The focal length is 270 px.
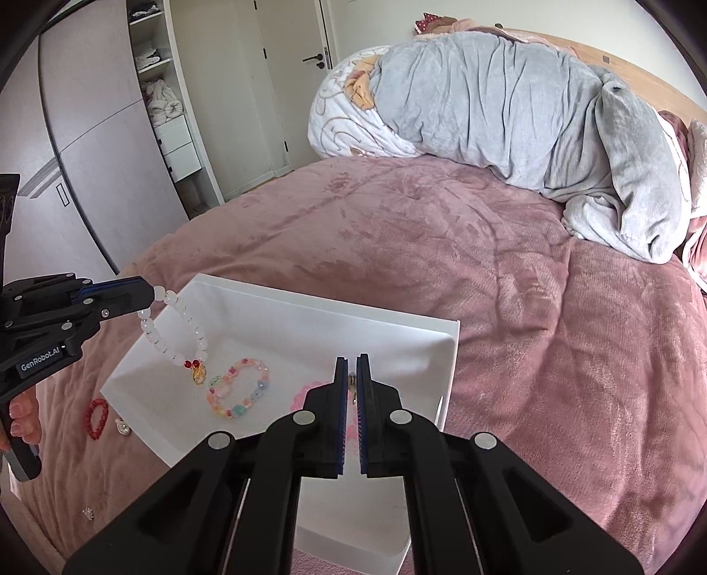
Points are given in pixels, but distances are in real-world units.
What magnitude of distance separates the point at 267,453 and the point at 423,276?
0.348 m

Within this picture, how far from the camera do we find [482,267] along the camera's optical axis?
375 millimetres

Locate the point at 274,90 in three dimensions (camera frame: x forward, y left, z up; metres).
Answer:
(1.773, 0.677, 1.742)

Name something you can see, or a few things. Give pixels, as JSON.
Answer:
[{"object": "wardrobe", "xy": [89, 133]}]

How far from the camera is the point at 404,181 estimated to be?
59.5 cm

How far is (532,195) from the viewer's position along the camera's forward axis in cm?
52.2

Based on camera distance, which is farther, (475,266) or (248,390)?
(475,266)

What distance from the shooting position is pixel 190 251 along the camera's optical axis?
0.440 m

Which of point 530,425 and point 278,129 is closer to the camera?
point 530,425

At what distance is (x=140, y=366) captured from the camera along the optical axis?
8.41 inches

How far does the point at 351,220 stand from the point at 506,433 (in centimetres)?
41.7

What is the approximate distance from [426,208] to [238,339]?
0.408 meters

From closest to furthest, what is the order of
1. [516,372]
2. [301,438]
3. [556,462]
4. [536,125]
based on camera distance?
1. [301,438]
2. [556,462]
3. [516,372]
4. [536,125]

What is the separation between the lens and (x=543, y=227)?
42.5cm

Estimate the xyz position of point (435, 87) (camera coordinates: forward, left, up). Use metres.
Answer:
(0.492, -0.197, 0.497)

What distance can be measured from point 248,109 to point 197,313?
7.647 ft

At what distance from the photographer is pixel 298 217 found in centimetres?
50.6

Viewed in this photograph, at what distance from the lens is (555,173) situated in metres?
0.445
